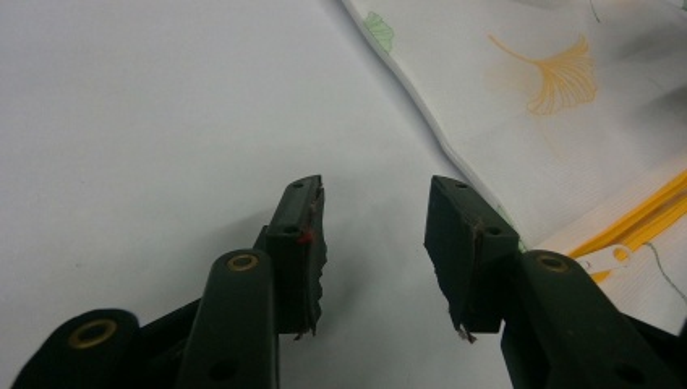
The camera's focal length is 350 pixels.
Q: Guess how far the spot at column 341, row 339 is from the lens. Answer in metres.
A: 0.124
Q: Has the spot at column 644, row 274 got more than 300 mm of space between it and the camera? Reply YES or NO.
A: NO
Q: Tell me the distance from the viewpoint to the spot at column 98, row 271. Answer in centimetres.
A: 12.1
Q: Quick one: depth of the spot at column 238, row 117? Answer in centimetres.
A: 15.5
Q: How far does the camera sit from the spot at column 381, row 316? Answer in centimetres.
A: 12.9
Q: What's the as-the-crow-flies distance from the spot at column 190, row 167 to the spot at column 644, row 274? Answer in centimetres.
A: 20.2
